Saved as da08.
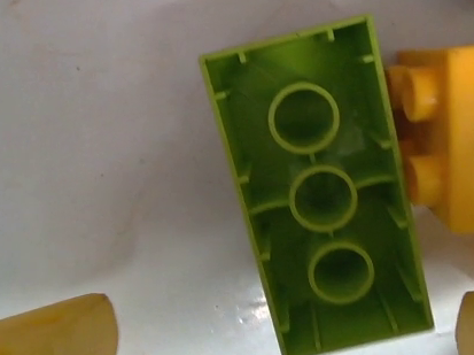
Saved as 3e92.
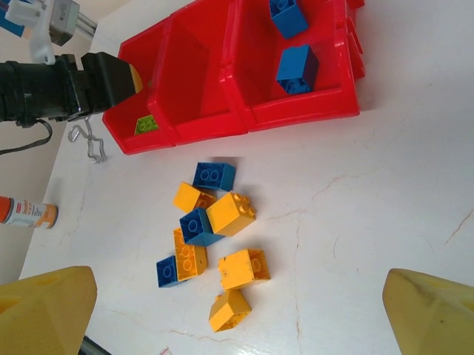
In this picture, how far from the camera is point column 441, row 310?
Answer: 6.9 cm
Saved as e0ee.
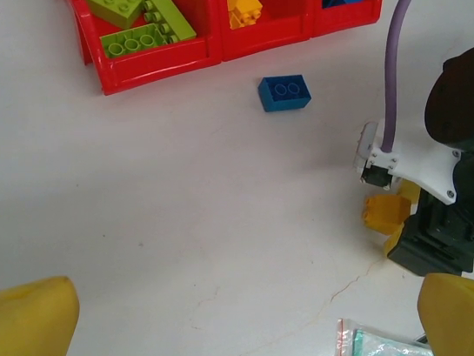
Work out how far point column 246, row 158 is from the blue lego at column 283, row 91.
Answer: 8.4 cm
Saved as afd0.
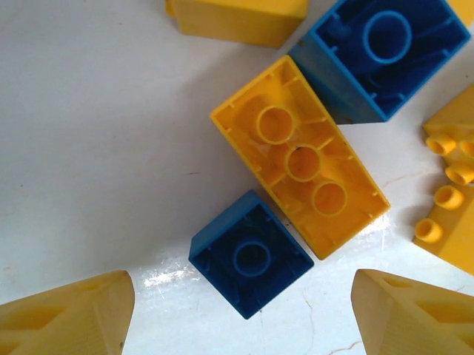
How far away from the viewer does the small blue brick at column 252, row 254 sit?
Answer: 10.7 cm
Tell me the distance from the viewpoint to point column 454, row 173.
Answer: 12.2 cm
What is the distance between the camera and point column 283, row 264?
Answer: 10.6 cm
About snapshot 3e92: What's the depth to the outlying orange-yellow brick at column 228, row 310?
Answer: 28.1 cm
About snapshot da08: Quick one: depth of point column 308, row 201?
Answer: 9.1 cm
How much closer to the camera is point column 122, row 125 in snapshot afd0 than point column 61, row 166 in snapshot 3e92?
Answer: 56.7 cm
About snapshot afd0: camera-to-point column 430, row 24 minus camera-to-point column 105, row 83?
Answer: -2.9 cm
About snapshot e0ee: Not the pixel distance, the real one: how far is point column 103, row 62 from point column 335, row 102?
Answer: 25.6 cm
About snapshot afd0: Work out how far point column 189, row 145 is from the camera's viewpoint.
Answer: 11.6 cm
